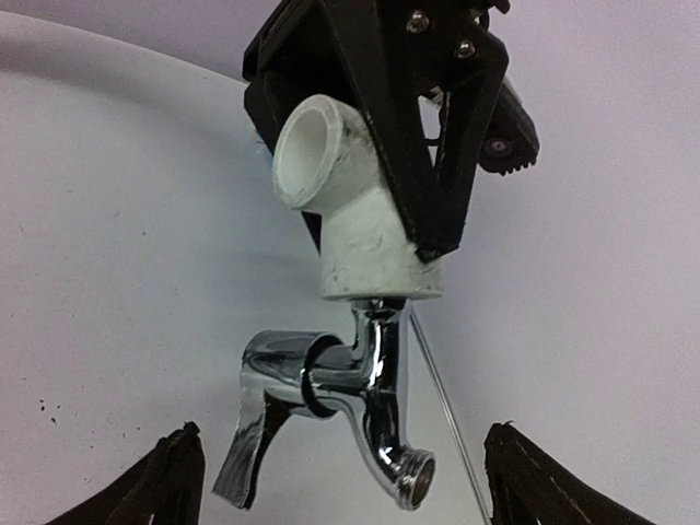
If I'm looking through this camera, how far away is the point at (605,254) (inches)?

15.9

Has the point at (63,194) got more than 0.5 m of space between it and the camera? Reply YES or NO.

NO.

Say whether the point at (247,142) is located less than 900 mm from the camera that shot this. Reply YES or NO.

YES.

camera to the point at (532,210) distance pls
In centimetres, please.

48.1

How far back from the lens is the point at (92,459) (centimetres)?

19.7

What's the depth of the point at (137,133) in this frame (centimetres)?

37.2

